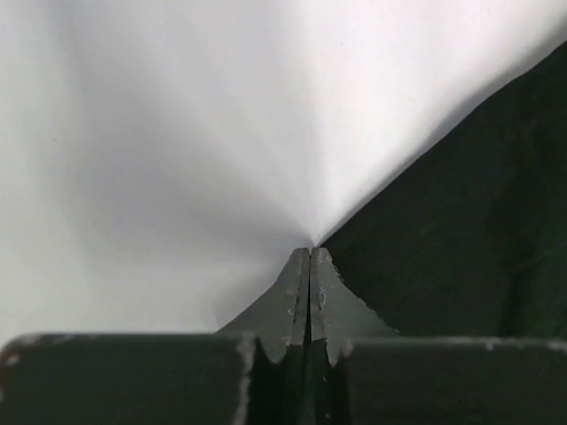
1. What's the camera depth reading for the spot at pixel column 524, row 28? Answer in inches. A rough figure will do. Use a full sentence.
The scene depth at the spot at pixel column 524, row 28 is 6 in.
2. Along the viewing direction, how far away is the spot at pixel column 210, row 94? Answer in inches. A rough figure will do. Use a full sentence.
The distance from the camera to the spot at pixel column 210, row 94 is 5 in.
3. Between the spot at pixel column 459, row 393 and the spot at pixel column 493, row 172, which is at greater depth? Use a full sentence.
Of the spot at pixel column 459, row 393 and the spot at pixel column 493, row 172, the more distant from the viewpoint is the spot at pixel column 493, row 172.
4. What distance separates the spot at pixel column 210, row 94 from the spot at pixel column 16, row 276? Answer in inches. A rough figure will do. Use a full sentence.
The estimated distance from the spot at pixel column 16, row 276 to the spot at pixel column 210, row 94 is 3 in.
